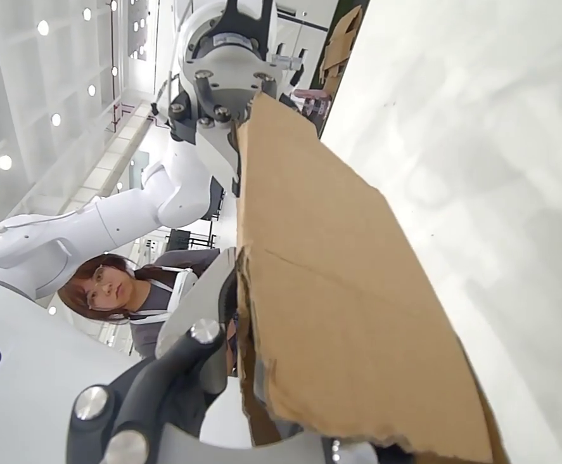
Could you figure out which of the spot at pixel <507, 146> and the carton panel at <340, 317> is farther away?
the spot at pixel <507, 146>
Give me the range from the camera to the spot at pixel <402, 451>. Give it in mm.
62mm
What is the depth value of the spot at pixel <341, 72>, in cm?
90.3cm
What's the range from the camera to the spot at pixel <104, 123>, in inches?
234.4in
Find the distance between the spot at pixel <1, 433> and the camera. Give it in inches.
10.1in
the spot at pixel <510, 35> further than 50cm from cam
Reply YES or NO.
NO
